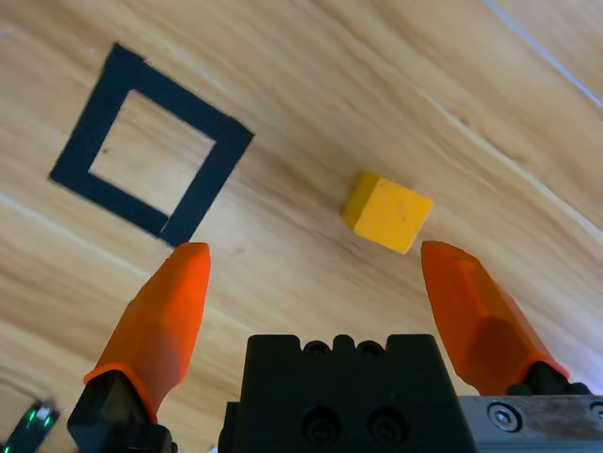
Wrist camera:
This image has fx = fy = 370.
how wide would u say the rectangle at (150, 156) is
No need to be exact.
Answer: 10 centimetres
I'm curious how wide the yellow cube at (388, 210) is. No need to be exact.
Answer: 5 centimetres
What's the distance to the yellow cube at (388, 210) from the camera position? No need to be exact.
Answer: 23 centimetres
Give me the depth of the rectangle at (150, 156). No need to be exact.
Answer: 25 centimetres
